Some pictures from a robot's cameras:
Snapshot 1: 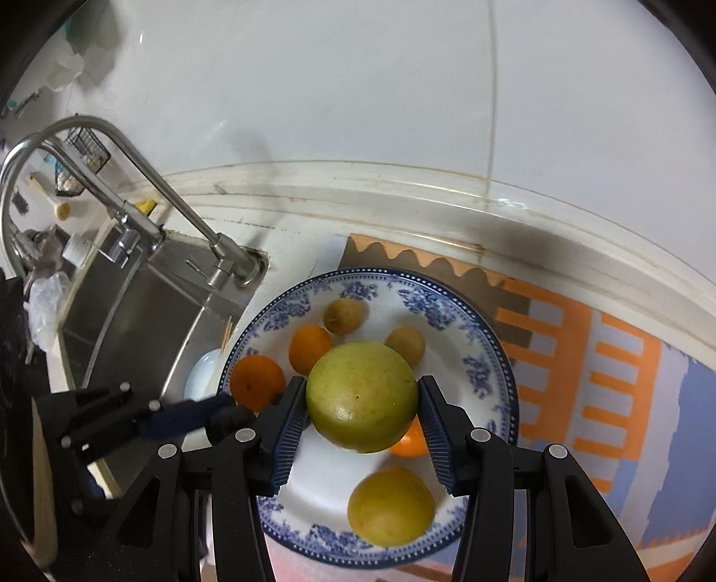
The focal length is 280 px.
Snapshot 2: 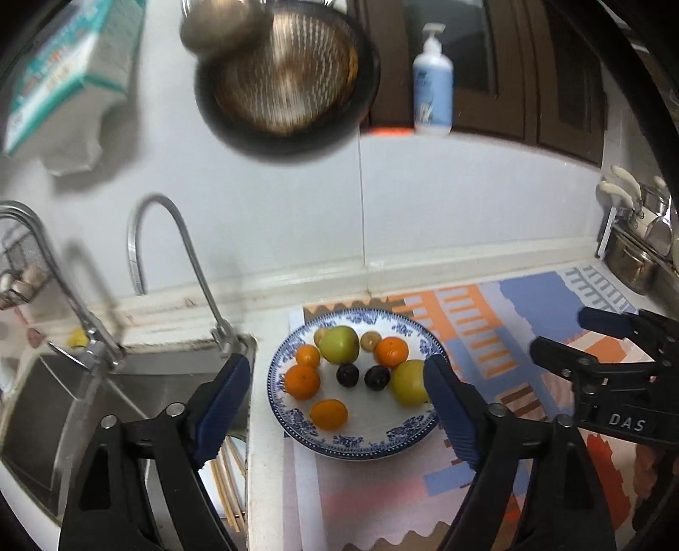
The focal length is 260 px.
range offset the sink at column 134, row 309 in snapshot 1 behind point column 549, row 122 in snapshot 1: 10.6 in
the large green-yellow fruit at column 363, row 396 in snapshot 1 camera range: 3.8 in
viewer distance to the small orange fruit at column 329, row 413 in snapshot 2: 9.3 in
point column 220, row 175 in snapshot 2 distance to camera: 11.9 in
